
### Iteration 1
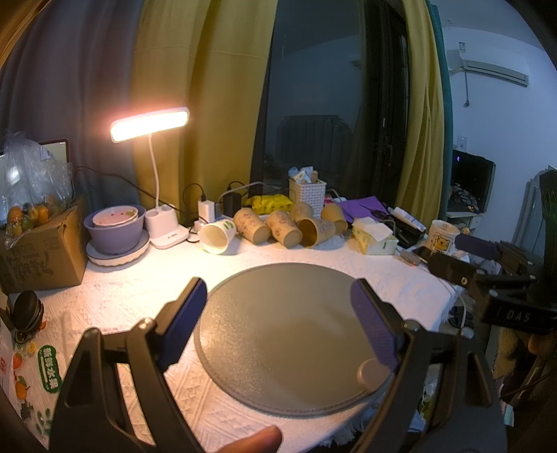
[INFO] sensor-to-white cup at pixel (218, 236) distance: 472 mm
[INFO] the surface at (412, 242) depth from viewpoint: 541 mm
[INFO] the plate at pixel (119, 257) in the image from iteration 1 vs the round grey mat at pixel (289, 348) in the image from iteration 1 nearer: the round grey mat

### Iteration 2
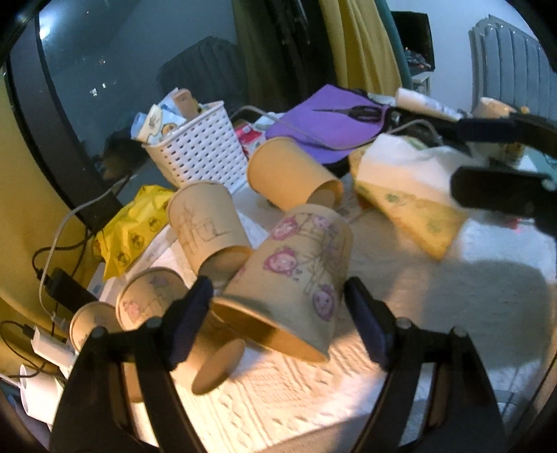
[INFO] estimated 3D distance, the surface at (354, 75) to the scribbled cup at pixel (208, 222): 866 mm

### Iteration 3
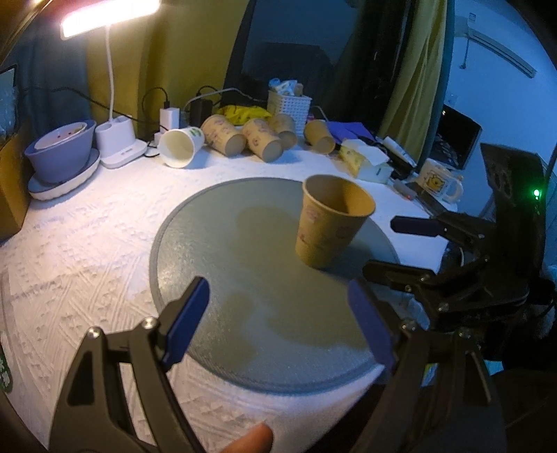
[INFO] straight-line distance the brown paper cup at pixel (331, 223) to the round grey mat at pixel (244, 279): 100 mm
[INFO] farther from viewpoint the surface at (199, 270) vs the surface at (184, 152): the surface at (184, 152)
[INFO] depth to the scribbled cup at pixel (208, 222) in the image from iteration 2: 170 mm
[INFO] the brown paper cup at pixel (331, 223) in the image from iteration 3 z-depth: 182 mm
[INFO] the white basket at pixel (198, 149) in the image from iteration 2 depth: 224 mm
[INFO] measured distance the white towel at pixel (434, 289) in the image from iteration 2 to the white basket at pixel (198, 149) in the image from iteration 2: 274 mm
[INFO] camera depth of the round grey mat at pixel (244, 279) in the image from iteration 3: 205 mm
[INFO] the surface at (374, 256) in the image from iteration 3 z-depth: 265 mm
